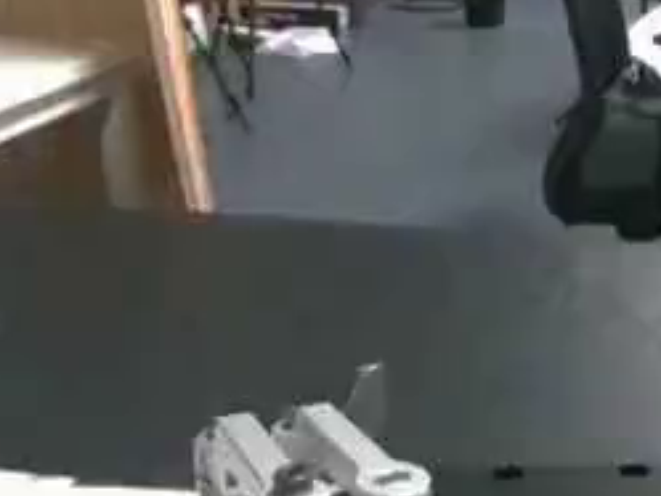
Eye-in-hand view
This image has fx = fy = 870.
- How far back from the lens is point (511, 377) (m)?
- 0.5 m
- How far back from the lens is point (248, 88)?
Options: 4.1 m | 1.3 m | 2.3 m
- 4.1 m
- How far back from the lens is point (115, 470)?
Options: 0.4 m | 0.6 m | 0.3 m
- 0.4 m
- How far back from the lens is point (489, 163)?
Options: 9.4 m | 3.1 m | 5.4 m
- 3.1 m
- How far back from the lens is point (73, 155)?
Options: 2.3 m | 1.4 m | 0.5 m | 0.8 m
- 1.4 m
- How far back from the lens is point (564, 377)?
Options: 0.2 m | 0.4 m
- 0.4 m
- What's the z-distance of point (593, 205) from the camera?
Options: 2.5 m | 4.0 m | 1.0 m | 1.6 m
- 1.6 m
